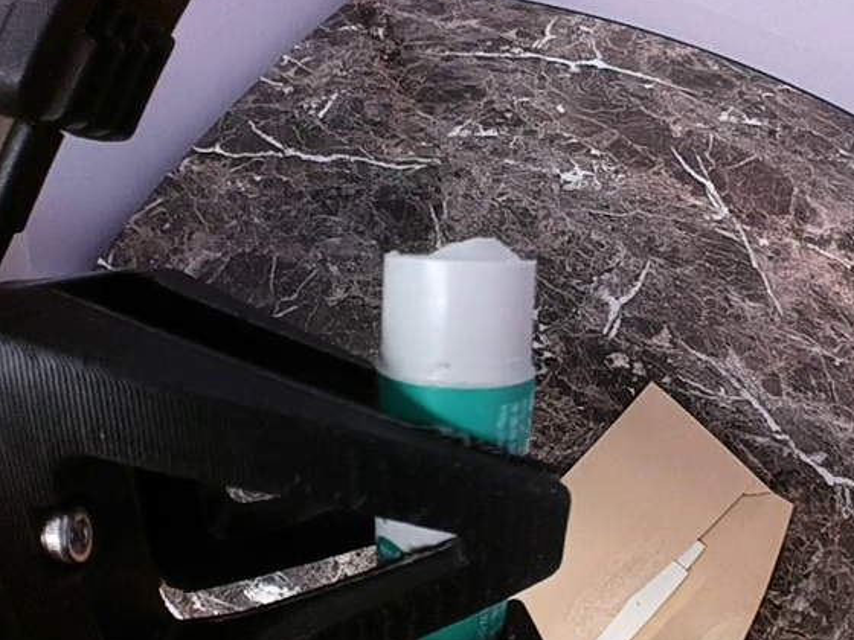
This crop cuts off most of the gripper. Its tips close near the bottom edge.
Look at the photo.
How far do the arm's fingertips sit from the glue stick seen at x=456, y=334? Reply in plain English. My estimate: 6.0 centimetres.
